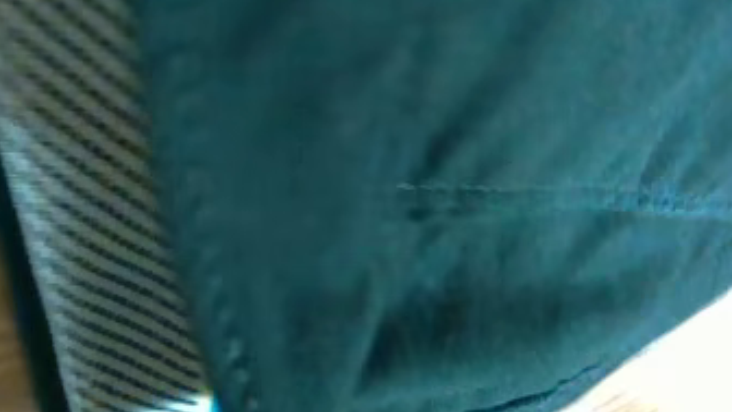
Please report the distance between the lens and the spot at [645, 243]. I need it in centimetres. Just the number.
19.2
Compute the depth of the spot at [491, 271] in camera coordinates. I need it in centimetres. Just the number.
14.1
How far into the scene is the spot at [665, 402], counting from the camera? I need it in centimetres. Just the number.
28.8
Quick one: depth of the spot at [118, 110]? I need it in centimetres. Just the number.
7.1
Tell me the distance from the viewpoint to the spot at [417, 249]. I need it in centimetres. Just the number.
12.0
